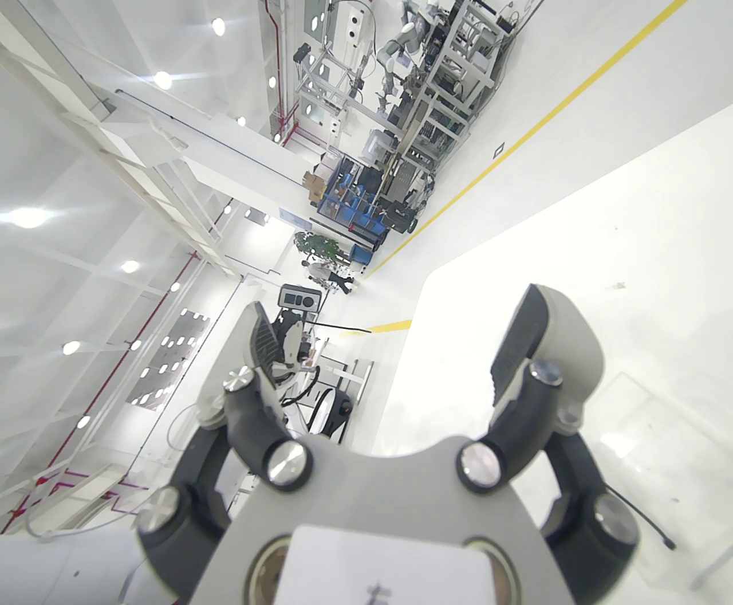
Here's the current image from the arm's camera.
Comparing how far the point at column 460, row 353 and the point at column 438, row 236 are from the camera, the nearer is the point at column 460, row 353.
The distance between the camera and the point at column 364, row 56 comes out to 3.77 m.
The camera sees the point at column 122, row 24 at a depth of 3.60 m.
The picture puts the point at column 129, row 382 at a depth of 5.49 m.
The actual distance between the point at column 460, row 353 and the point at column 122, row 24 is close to 6.33 m.
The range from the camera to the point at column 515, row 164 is 2.04 m.
